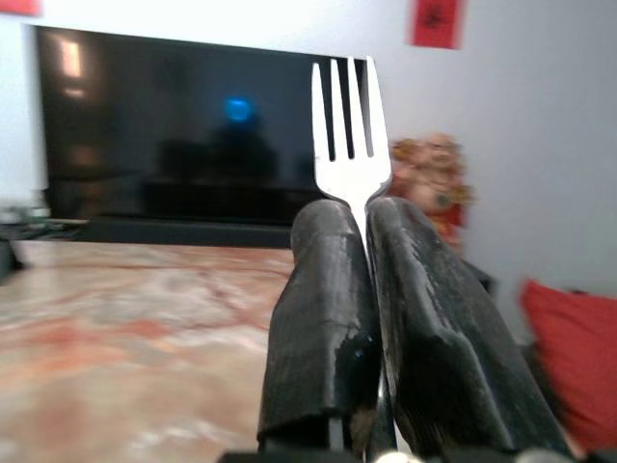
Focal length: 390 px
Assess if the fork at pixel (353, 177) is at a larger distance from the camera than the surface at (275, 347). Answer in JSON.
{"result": true}
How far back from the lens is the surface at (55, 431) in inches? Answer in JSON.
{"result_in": 12.3}
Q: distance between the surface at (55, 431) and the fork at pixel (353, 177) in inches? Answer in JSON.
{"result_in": 13.8}
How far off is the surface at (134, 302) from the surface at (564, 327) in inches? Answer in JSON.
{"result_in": 34.2}
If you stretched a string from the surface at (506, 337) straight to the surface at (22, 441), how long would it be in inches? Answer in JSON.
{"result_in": 15.1}
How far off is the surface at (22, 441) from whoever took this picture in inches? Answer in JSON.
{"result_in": 11.9}
